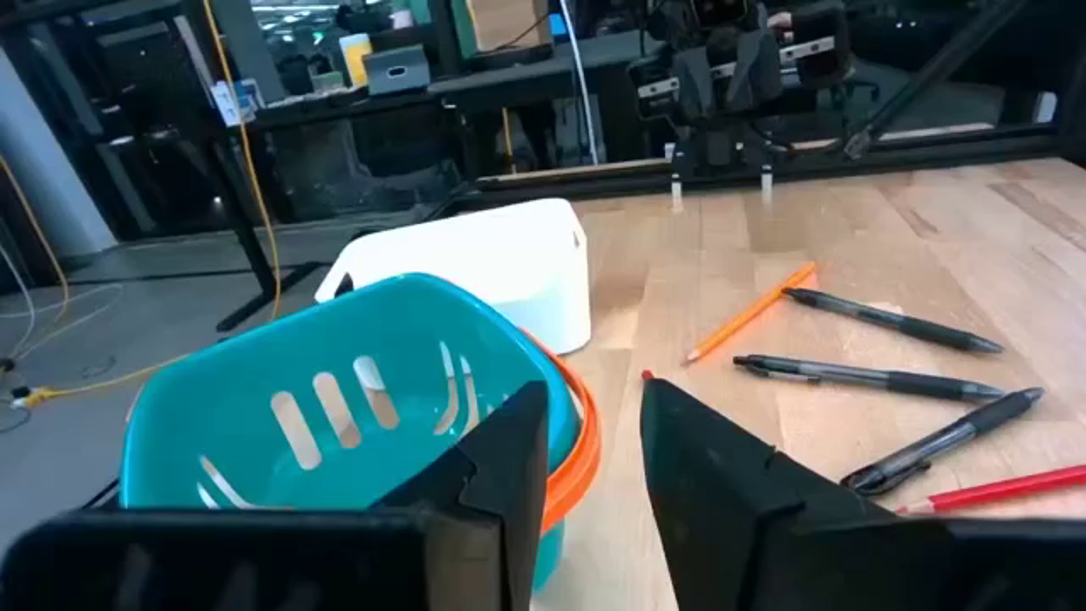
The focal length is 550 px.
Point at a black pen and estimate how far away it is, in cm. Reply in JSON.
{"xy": [929, 331], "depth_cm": 35.0}
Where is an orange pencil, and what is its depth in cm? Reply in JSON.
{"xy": [733, 325], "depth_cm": 40.4}
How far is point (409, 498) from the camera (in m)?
0.061
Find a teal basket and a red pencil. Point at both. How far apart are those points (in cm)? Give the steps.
Teal basket: pixel (307, 413), depth: about 35.1 cm
Red pencil: pixel (1061, 477), depth: about 24.6 cm
Gap in the image plane: about 38.6 cm
Depth gap = 35.1 - 24.6 = 10.5 cm
Straight-line distance = sqrt(gap in the image plane^2 + depth gap^2) = sqrt(38.6^2 + 10.5^2) = 40.0 cm
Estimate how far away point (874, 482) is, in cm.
26.0
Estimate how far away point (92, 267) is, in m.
4.005
